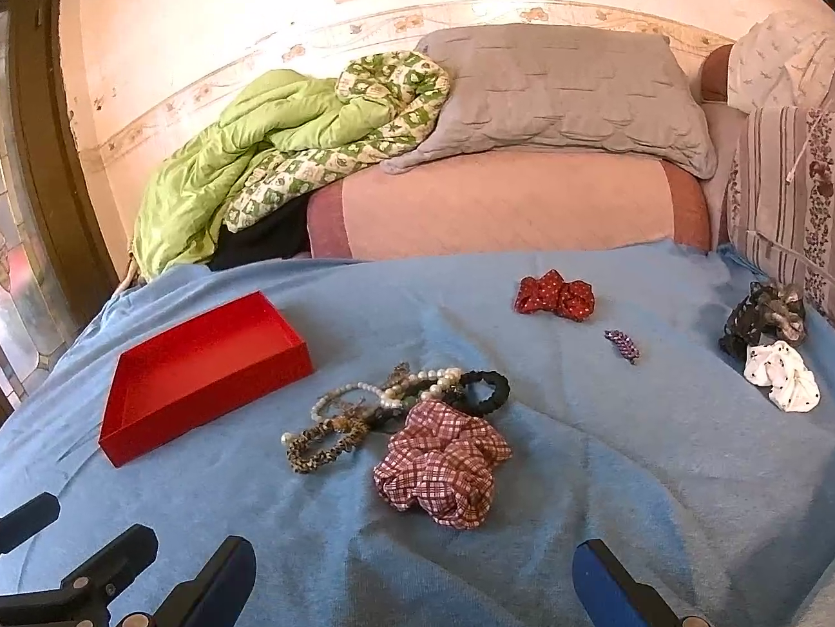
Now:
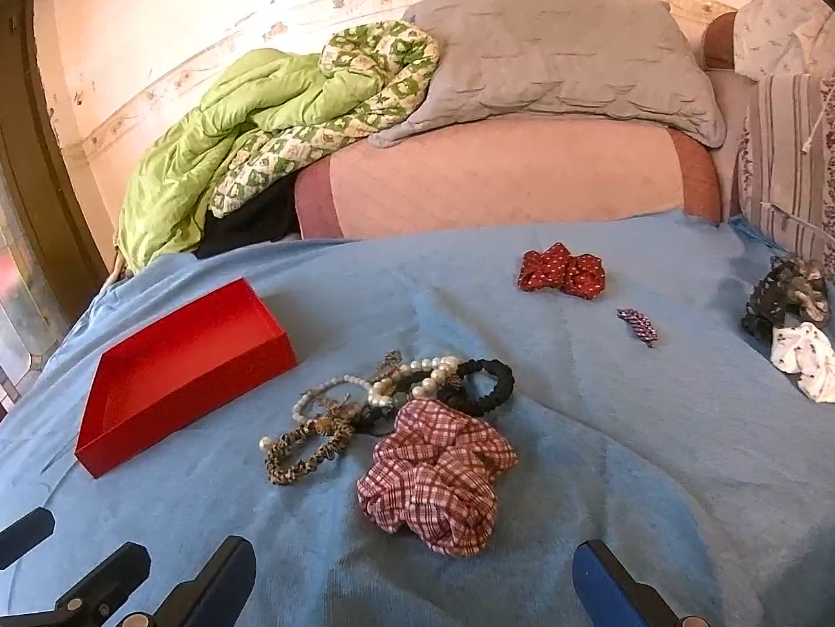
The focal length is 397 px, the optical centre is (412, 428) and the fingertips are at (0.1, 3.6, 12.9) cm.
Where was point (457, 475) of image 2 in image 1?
[461, 460]
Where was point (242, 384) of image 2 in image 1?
[261, 388]
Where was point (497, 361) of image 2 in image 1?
[495, 373]
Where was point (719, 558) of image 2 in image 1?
[690, 537]
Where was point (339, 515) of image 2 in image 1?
[357, 497]
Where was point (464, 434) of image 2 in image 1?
[467, 430]
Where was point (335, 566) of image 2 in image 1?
[356, 535]
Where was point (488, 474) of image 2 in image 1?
[486, 464]
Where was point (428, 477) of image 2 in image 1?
[437, 460]
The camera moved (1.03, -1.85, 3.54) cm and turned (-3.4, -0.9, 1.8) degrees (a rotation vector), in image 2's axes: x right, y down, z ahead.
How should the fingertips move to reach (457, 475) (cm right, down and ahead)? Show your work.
Same point in image 1: (461, 460)
Lens distortion: small
Corrected for the turn = (461, 460) rotated by (3.4, 0.9, -1.8) degrees = (468, 435)
Parallax in y = 435 - 475 = -40 px
Pixels from centre = 435 - 428 = 7 px
Depth = (focal length × move down - pixels from centre × move ahead) / parallax = (397 × (-1.85) - 7 × 3.54) / (-40) = (-734.45 - 24.78) / (-40) = -759.23 / (-40) = 19.0 cm
Right of the camera = (x - centre x) × depth / focal length = (457 - 412) × 19.0 / 397 = 2.2 cm
Down from the camera = (y - centre y) × depth / focal length = (475 - 428) × 19.0 / 397 = 2.2 cm
From the fingertips = (right, down, depth) - fingertips = (2.2, 2.2, 19.0) - (0.1, 3.6, 12.9) = (2.1, -1.4, 6.1) cm
Would closing now pinch that exact spot? no
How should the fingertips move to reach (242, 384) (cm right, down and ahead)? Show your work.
Same point in image 1: (261, 388)
Lens distortion: too large to triangulate
Depth ≈ 33.5 cm
Right of the camera ≈ -15.4 cm
Down from the camera ≈ -3.9 cm
From the fingertips = (right, down, depth) - fingertips = (-15.4, -3.9, 33.5) - (0.1, 3.6, 12.9) = (-15.5, -7.5, 20.6) cm
Would closing now pinch that exact spot? no
